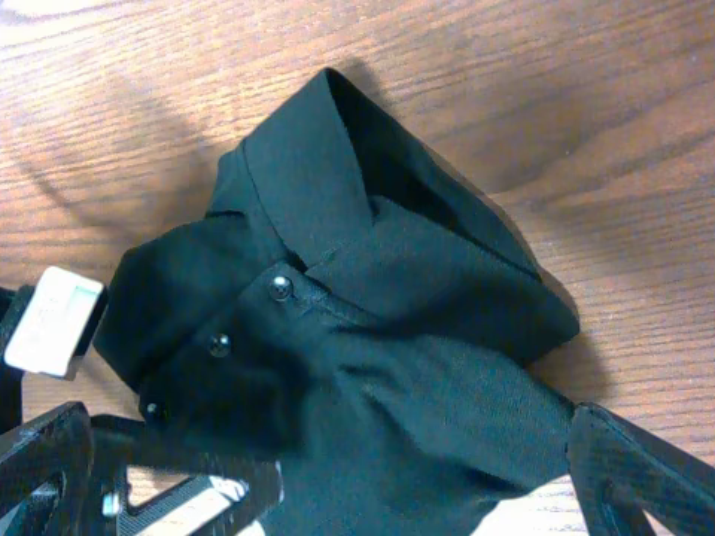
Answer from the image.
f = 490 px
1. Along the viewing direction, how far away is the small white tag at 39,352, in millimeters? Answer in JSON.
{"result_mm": 192}
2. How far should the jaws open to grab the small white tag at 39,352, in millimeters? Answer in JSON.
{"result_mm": 23}
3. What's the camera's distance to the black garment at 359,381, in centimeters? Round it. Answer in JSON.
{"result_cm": 24}
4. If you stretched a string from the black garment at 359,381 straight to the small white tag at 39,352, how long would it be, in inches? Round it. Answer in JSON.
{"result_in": 6}
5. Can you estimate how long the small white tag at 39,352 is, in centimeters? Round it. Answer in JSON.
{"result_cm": 4}
